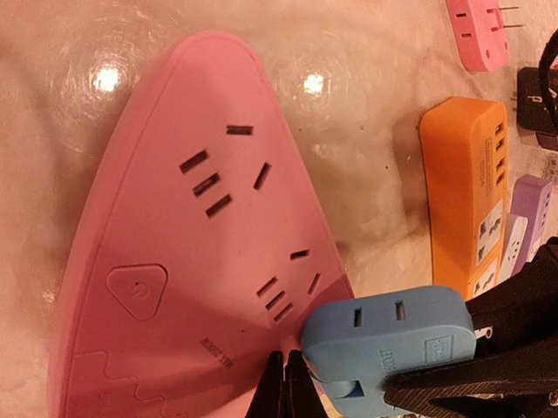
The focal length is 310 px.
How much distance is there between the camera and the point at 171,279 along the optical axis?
70mm

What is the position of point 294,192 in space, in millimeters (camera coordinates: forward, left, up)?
(86, -4, 5)

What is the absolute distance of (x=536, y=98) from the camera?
0.607 ft

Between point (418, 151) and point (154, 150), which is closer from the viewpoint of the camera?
point (154, 150)

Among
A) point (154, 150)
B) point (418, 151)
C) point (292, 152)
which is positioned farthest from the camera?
point (418, 151)

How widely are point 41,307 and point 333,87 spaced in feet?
0.476

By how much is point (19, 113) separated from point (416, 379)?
0.498ft

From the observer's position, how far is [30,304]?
0.085 metres

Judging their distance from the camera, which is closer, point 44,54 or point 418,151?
point 44,54

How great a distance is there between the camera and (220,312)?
79 millimetres

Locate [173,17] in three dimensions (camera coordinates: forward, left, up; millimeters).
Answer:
(84, 35, 63)

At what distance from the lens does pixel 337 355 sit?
87 millimetres

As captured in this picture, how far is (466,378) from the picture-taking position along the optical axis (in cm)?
7.3

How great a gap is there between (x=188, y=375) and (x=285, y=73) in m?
0.107

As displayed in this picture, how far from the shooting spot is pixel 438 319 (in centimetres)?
7.5

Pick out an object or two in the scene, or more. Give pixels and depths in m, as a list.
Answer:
- blue plug (384, 344): 0.080 m

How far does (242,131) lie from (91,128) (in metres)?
0.052

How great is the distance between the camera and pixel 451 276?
17.6 centimetres
